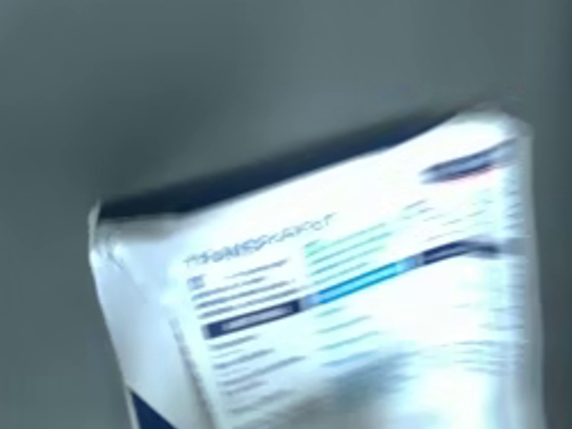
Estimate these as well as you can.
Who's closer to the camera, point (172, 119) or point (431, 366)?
point (172, 119)
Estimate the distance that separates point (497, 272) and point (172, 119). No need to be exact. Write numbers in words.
eight centimetres
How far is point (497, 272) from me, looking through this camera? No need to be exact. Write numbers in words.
sixteen centimetres
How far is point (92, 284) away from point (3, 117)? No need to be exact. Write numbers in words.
four centimetres
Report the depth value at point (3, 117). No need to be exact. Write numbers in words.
fourteen centimetres
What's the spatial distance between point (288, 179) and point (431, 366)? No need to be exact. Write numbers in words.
five centimetres
